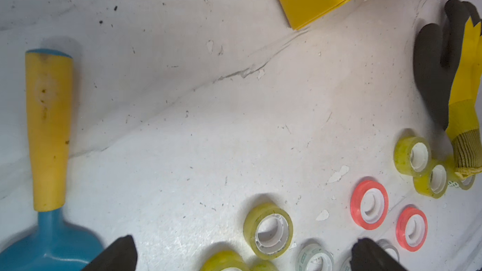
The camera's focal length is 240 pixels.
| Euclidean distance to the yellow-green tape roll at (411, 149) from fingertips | 28.8 centimetres |
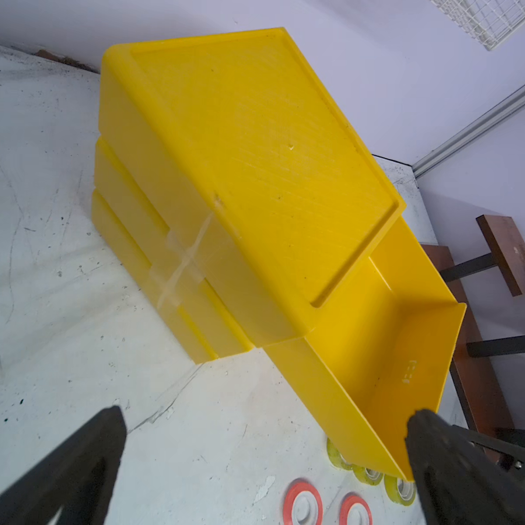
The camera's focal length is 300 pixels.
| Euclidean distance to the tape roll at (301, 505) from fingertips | 36.1 centimetres |
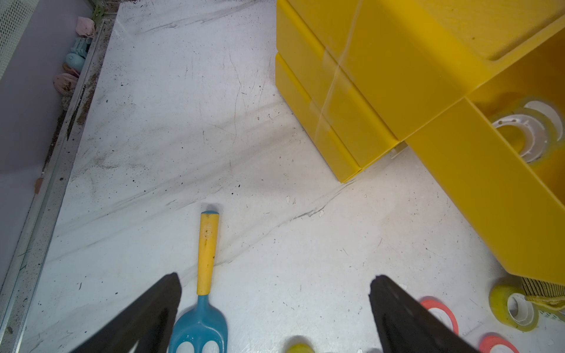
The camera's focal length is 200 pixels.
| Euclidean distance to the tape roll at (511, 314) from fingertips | 37.1 centimetres |
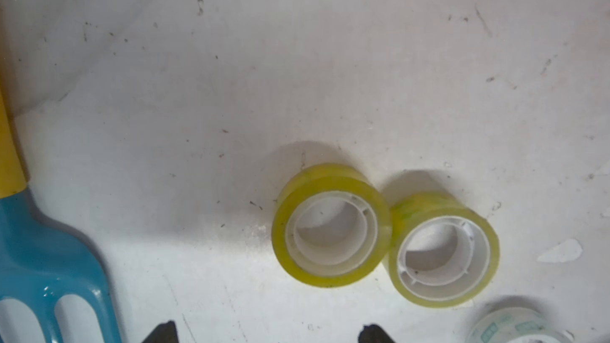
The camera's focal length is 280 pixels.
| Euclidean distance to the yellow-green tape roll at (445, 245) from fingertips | 8.9 centimetres |
